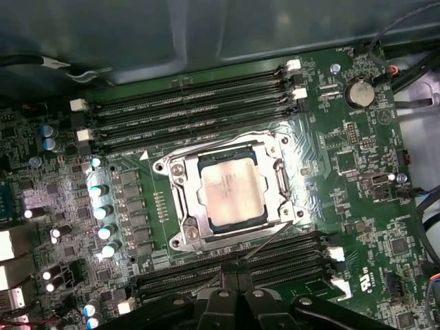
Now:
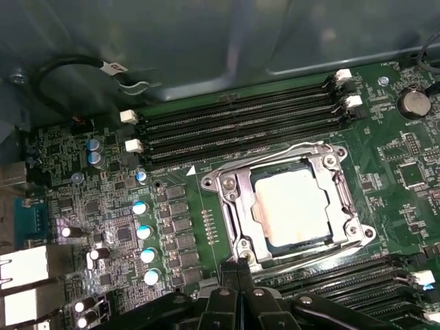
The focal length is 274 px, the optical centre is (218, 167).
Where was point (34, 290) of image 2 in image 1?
[4, 266]
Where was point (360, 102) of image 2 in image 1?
[305, 95]
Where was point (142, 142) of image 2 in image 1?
[94, 131]
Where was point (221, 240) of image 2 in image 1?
[171, 219]
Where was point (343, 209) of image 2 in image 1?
[280, 193]
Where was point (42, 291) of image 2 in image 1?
[11, 265]
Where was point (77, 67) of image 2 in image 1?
[16, 65]
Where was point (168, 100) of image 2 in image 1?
[122, 83]
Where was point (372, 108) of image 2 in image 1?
[321, 97]
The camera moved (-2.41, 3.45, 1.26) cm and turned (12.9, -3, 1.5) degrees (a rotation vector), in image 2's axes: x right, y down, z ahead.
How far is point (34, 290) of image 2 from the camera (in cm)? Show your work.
In image 1: (4, 266)
Lens distortion: small
With the camera's turn undone = (4, 266) rotated by (-12.9, 3, -1.5) degrees = (7, 343)
Parallax in y = 343 - 290 = 53 px
Pixels from centre = 343 - 167 = 176 px
Depth = (focal length * move down - pixels from centre * move ahead) / parallax = (274 * 3.45 - 176 * 1.26) / 53 = (945.3 - 221.76) / 53 = 723.54 / 53 = 13.7 cm
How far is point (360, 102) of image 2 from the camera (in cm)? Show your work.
In image 1: (305, 95)
Lens distortion: small
With the camera's turn undone = (305, 95) rotated by (-12.9, 3, -1.5) degrees = (317, 155)
Parallax in y = 155 - 102 = 53 px
Pixels from centre = 155 - 167 = -12 px
Depth = (focal length * move down - pixels from centre * move ahead) / parallax = (274 * 3.45 - (-12) * 1.26) / 53 = (945.3 - (-15.12)) / 53 = 960.42 / 53 = 18.1 cm
